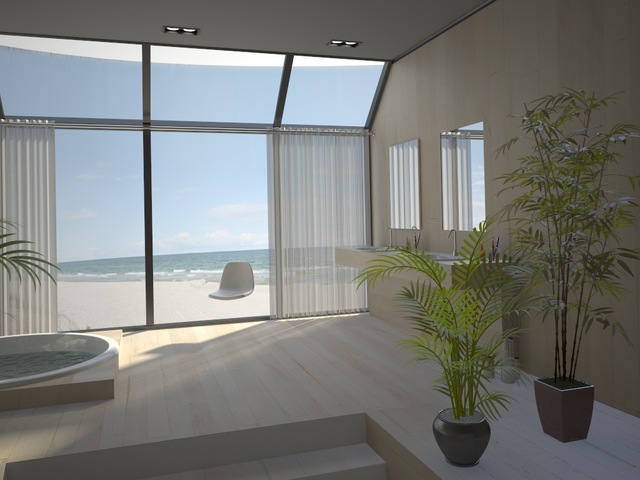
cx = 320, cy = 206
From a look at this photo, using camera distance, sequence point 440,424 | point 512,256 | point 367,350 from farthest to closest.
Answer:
1. point 367,350
2. point 512,256
3. point 440,424

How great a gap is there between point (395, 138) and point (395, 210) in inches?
29.7

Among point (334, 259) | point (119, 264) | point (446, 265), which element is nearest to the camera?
point (446, 265)

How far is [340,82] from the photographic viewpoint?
16409mm

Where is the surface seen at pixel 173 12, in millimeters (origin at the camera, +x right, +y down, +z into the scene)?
(-1154, -1527, 4356)

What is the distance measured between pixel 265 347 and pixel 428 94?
2723 mm

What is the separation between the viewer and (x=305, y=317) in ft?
20.1

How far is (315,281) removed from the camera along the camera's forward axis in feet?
20.2

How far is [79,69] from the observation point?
48.8ft

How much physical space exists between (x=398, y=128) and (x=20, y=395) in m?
4.06

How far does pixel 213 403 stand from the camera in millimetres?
3388

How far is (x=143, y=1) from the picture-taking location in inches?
162

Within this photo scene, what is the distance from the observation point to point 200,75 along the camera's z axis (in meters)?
16.0

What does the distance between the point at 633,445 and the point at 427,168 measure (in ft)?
9.76

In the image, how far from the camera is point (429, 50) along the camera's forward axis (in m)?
5.12

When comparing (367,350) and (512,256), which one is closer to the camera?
(512,256)

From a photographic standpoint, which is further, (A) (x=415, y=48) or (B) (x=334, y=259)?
(B) (x=334, y=259)

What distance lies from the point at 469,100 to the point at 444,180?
752mm

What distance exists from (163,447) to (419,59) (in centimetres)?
401

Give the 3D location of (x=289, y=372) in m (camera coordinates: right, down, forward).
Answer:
(-0.22, 1.20, 4.03)

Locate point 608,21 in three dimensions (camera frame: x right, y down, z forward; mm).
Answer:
(1651, -1060, 3166)

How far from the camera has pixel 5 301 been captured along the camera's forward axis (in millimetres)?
5182

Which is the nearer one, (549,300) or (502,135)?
(549,300)
